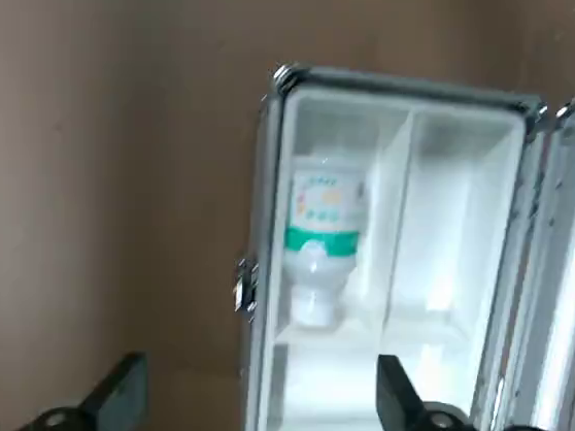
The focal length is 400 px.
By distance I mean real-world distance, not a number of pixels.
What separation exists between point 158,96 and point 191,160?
0.05 metres

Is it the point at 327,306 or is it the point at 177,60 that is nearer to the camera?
the point at 327,306

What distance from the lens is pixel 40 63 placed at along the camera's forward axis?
0.981 feet

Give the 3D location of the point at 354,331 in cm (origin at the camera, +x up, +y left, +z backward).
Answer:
(-7.3, -4.2, -24.8)

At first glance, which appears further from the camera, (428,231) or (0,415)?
(0,415)

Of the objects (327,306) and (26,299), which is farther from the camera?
(26,299)

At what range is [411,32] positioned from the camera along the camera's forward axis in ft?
1.09

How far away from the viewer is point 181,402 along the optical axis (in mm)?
353

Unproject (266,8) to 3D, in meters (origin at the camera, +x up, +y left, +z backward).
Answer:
(0.160, 0.016, -0.314)

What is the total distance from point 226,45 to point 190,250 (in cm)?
16.5

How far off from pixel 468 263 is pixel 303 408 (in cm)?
15.3

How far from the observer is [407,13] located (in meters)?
0.33

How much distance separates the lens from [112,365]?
34.0cm

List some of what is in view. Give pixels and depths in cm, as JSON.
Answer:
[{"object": "hydrogen peroxide", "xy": [322, 237], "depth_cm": 21.9}]

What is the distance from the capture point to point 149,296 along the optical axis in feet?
1.10

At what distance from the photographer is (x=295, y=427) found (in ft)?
0.90

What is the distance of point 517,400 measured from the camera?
0.25 meters

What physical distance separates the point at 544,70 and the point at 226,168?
0.29 m
